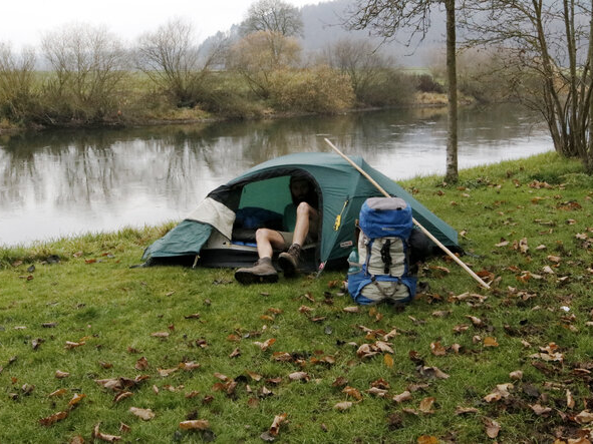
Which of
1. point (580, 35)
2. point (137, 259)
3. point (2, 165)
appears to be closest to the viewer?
point (137, 259)

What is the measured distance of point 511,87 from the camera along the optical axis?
10252 mm

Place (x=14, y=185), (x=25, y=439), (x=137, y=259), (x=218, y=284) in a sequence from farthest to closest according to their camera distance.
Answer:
1. (x=14, y=185)
2. (x=137, y=259)
3. (x=218, y=284)
4. (x=25, y=439)

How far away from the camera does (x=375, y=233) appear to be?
473cm

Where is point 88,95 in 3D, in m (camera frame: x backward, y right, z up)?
(-30.79, -11.80, 7.19)

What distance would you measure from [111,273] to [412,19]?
6775mm

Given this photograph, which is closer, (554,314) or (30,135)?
(554,314)

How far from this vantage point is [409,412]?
319 centimetres

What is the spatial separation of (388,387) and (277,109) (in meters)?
35.0

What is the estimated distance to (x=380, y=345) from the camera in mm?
3966

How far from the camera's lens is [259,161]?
18255 mm

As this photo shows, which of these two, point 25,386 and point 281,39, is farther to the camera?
point 281,39

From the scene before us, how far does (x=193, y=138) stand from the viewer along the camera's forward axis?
2567 cm

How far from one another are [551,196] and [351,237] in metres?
4.36

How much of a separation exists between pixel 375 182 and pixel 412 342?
96.6 inches

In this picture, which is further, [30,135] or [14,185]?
[30,135]

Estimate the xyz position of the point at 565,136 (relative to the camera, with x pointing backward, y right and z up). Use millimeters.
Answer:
(-11190, 5630, 1785)

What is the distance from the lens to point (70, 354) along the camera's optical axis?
13.5ft

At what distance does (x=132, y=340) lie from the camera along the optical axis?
14.2ft

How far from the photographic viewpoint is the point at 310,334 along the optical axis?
14.2 feet

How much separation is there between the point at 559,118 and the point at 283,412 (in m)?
10.2

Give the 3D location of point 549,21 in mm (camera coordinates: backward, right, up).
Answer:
(-10357, 4898, 3887)

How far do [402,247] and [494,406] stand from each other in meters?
1.80
